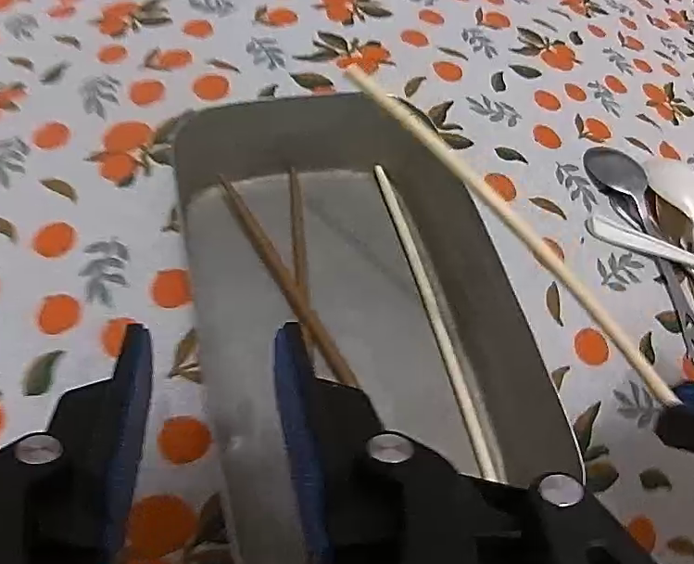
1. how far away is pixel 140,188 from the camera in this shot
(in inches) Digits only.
10.9
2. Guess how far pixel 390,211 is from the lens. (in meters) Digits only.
0.295
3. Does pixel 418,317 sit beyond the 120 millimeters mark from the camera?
yes
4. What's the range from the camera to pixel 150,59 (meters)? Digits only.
0.329
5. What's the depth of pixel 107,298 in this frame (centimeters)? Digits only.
24.3
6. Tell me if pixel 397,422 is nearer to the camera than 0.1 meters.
no
